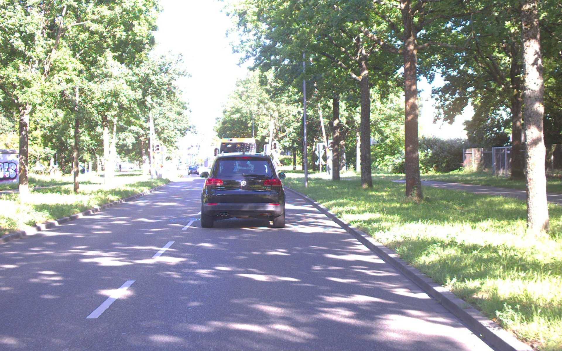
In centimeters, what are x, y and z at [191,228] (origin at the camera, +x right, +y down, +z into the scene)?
(-188, 121, 2151)

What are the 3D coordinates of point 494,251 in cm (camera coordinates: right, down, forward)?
(302, 111, 1407)

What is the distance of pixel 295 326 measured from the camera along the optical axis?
919 centimetres

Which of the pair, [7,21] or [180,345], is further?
[7,21]

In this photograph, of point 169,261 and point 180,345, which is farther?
point 169,261

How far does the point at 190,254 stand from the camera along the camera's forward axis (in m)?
15.8

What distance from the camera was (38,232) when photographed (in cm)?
2229

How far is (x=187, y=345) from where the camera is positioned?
27.2 feet

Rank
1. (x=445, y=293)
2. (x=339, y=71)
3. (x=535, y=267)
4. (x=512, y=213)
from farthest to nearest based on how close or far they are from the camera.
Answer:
(x=339, y=71)
(x=512, y=213)
(x=535, y=267)
(x=445, y=293)

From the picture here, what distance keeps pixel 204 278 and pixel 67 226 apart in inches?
474

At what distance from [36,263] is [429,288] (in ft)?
20.9

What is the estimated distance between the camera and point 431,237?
16.0 metres

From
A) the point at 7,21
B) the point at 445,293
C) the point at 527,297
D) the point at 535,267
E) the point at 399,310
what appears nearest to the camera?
the point at 527,297

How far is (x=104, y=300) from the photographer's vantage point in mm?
10834

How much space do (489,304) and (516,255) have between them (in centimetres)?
419

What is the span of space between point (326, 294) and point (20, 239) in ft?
36.4

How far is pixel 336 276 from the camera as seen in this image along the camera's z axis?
13049 mm

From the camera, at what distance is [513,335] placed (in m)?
8.14

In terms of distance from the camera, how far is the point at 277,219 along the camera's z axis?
21282 millimetres

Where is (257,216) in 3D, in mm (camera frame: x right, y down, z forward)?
(-463, 922, 21048)

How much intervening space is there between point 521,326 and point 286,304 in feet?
10.0

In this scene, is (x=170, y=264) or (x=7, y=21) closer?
(x=170, y=264)

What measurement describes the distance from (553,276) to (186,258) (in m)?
6.02
